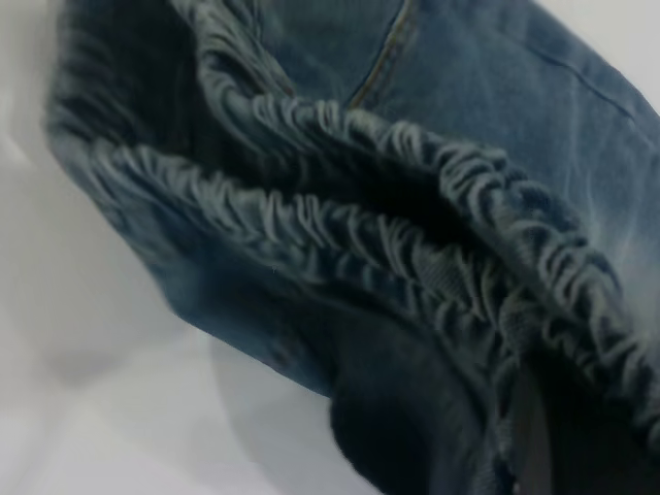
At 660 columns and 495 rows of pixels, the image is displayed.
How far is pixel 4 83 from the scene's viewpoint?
0.563 feet

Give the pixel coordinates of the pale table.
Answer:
[94,414]

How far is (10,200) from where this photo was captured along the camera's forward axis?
0.175m

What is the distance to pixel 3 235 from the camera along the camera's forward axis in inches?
6.86

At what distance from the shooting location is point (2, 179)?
0.571ft

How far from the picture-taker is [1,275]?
174mm

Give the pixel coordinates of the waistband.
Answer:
(413, 259)

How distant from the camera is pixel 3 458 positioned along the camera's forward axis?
178 mm
